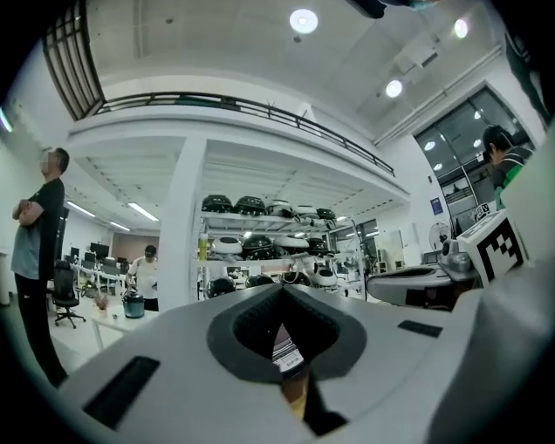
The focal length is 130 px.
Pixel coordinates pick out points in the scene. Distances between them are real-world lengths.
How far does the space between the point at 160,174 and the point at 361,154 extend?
434.1 centimetres

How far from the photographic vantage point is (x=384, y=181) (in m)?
2.435

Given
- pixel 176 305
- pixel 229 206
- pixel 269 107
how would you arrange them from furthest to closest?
pixel 269 107 > pixel 229 206 > pixel 176 305

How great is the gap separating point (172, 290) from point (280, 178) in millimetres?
2241

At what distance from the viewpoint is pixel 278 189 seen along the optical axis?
9.167ft

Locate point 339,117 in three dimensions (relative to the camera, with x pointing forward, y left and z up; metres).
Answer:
(3.034, -1.826, 3.089)

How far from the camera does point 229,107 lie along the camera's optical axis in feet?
5.316

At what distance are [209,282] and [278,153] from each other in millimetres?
1609

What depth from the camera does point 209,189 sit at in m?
2.577

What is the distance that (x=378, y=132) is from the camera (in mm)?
3465

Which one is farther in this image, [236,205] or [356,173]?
[356,173]

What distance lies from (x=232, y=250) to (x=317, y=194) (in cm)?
255.7

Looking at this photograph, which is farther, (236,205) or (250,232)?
(250,232)

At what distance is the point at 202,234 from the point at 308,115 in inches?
147.82

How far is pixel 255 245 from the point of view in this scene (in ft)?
3.895

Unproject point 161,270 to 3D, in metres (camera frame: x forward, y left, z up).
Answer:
(0.729, 0.824, -0.348)

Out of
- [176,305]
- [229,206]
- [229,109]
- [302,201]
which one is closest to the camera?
[176,305]

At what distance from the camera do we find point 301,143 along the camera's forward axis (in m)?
1.610

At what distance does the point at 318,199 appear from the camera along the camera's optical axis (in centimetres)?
336.4

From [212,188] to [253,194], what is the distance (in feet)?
2.958

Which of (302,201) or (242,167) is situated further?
(302,201)

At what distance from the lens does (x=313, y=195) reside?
123.44 inches

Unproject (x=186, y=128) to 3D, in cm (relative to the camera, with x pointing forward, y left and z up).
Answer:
(106.0, 97.3, 98.7)
